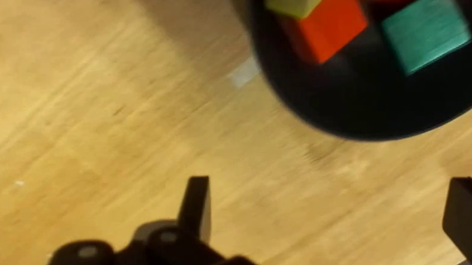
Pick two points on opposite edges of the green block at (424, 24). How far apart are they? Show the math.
Physical size ≈ 3.8 cm
Opposite edges: (412, 1), (442, 57)
Size in the image = √((442 − 412)² + (57 − 1)²) = 64 px
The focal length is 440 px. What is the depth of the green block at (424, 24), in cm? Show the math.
Depth = focal length × physical size / size in the image = 440 × 3.8 / 64 = 26.1 cm
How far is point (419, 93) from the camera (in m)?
0.275
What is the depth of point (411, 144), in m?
0.358
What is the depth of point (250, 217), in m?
0.372
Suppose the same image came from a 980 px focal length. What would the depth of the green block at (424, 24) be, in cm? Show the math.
Depth = focal length × physical size / size in the image = 980 × 3.8 / 64 = 58.2 cm
